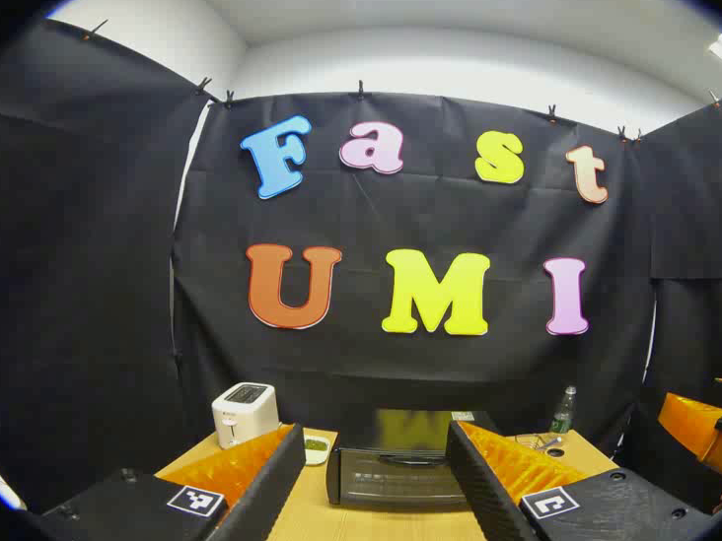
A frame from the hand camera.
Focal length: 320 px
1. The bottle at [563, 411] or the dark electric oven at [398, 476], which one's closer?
The dark electric oven is closer to the camera.
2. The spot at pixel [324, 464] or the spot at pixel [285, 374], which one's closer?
The spot at pixel [324, 464] is closer to the camera.
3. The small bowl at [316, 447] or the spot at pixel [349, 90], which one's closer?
The small bowl at [316, 447] is closer to the camera.
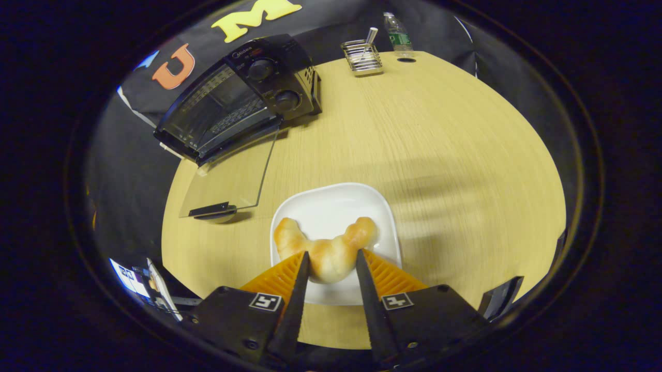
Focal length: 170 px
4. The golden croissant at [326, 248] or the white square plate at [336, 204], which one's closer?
The golden croissant is closer to the camera.
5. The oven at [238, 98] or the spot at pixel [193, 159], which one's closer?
The spot at pixel [193, 159] is closer to the camera.
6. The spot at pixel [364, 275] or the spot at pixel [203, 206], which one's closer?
The spot at pixel [364, 275] is closer to the camera.
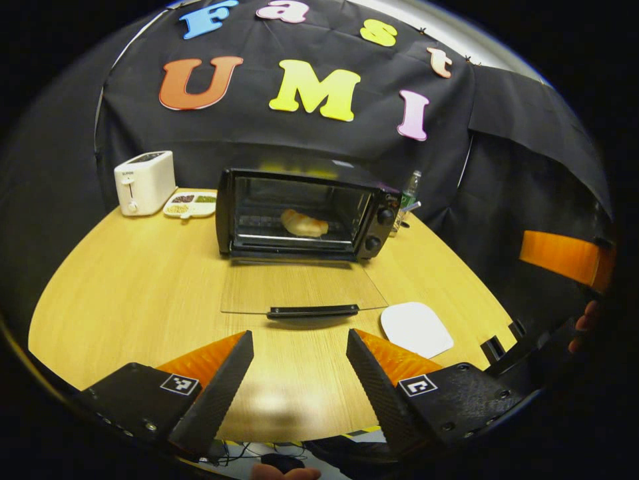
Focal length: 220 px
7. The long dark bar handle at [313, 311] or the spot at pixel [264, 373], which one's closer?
The spot at pixel [264, 373] is closer to the camera.
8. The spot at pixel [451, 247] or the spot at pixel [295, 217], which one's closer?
The spot at pixel [295, 217] is closer to the camera.
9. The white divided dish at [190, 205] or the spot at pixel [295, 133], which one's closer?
The white divided dish at [190, 205] is closer to the camera.
